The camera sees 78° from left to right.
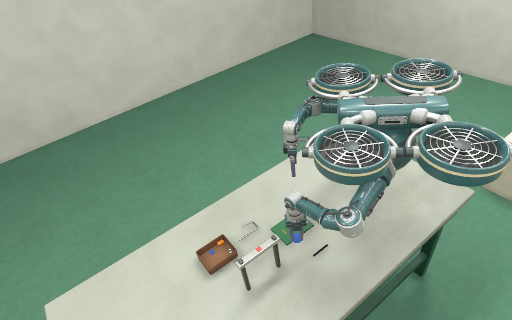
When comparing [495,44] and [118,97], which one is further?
[118,97]

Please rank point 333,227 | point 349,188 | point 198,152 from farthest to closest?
point 198,152
point 349,188
point 333,227

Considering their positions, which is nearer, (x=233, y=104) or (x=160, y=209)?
(x=160, y=209)

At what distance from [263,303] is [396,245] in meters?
0.663

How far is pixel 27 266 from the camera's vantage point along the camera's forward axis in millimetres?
2658

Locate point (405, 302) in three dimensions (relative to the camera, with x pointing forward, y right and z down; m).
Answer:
(2.040, 0.959, 0.914)

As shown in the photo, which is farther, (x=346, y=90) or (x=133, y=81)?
(x=133, y=81)

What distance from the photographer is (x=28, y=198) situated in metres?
3.340

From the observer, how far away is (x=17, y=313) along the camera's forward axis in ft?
7.674

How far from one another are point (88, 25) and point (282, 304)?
3940 mm

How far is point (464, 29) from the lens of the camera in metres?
3.885

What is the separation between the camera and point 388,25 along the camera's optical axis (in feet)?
15.320

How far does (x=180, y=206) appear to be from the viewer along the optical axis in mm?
2959

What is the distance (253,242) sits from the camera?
5.193 feet

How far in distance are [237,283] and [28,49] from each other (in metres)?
3.734

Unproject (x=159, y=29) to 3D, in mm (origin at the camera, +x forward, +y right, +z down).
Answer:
(4312, -1308, -1769)

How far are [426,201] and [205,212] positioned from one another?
1.171 m

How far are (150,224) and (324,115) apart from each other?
2.295 metres

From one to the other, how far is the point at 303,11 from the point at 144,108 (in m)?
3.262

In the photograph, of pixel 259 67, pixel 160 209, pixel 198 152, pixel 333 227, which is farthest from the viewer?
pixel 259 67

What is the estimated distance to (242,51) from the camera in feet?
17.234

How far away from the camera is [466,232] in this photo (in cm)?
236.5

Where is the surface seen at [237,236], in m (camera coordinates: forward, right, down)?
(1.624, -0.094, 0.391)
